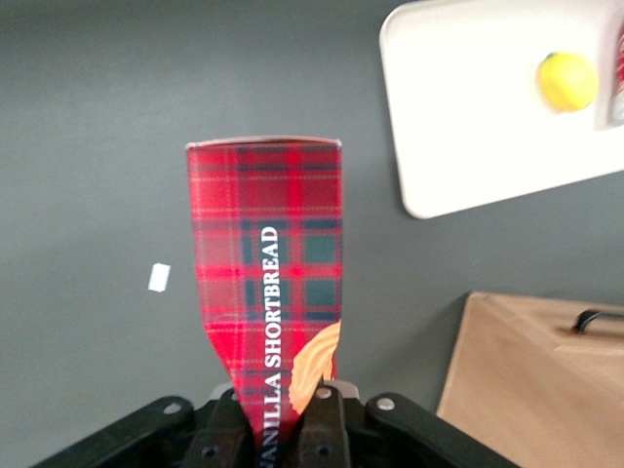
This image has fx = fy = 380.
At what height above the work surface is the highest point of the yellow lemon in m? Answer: 0.046 metres
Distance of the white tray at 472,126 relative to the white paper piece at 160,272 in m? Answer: 0.456 metres
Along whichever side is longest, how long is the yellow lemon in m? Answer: 0.079 metres
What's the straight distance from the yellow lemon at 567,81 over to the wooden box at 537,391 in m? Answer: 0.376 metres
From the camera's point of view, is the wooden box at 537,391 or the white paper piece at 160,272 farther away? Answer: The white paper piece
